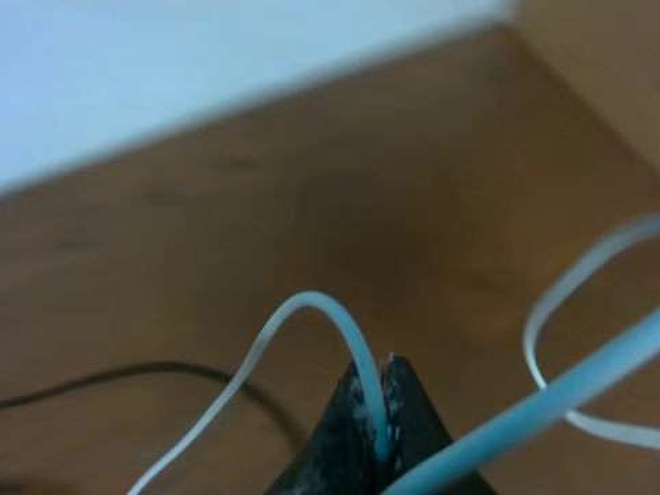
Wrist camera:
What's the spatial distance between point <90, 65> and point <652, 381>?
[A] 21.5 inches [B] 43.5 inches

A

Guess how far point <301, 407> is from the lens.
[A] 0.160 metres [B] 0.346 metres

B

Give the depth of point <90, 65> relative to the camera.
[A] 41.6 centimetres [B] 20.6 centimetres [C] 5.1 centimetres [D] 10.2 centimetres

A

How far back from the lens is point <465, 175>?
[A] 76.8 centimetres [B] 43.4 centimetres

B

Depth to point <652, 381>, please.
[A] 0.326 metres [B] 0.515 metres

A

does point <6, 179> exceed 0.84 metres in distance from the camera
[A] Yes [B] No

B

